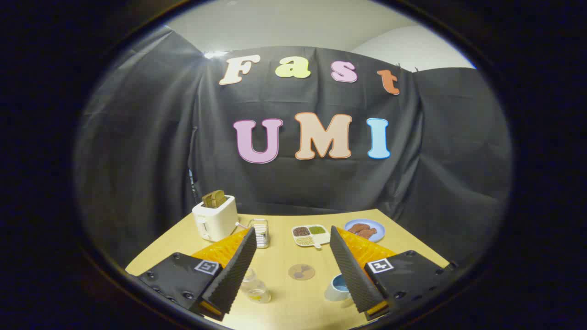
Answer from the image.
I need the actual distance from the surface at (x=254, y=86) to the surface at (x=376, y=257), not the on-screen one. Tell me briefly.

1075mm or so.

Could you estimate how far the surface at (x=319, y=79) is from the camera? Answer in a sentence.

The surface at (x=319, y=79) sits about 830mm away.

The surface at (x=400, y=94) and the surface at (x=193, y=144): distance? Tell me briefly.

roughly 1599mm

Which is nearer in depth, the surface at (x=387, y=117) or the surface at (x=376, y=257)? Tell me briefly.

The surface at (x=376, y=257), by the look of it.

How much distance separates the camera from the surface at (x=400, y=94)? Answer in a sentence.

That's 852mm.

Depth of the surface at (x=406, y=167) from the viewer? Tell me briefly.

About 916mm from the camera.

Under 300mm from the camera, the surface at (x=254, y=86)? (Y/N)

N

